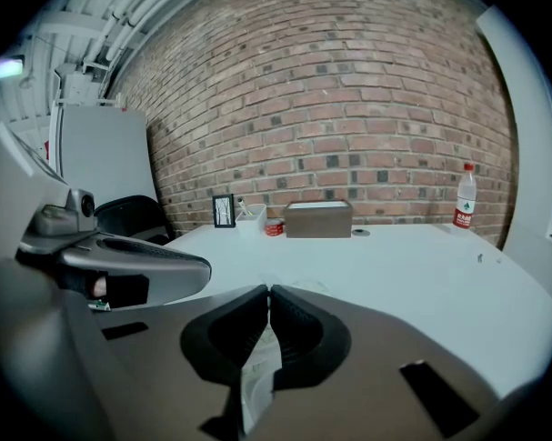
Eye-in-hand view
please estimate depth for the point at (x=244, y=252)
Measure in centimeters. 38.7cm
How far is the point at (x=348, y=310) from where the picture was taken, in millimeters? 62mm
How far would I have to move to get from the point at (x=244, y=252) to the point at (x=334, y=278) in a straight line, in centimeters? 25.1cm
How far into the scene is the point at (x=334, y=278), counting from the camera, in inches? 9.7in
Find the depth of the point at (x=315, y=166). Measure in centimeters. 45.4cm
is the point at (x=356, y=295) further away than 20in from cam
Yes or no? no
